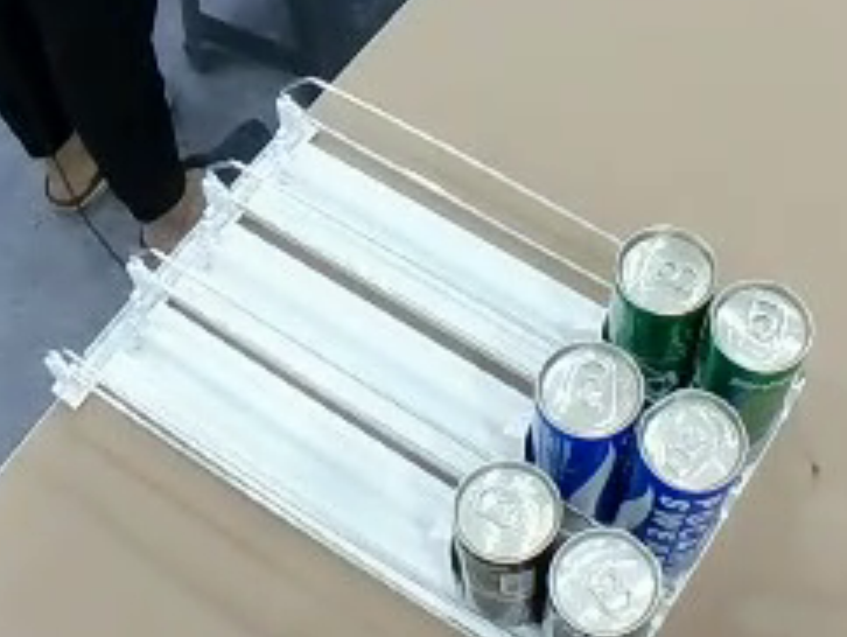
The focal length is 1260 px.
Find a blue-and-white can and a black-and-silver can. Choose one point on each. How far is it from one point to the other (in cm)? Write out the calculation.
Blue-and-white can: at (687, 470), depth ≈ 57.5 cm
Black-and-silver can: at (509, 519), depth ≈ 58.3 cm
Offset across the image ≈ 8.5 cm
Depth offset = 58.3 − 57.5 = 0.8 cm
Distance = √(offset across the image² + depth offset²) = √(8.5² + 0.8²) = 8.5 cm
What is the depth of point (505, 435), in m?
0.728
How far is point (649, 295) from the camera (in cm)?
61.5
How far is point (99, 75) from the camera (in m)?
1.396
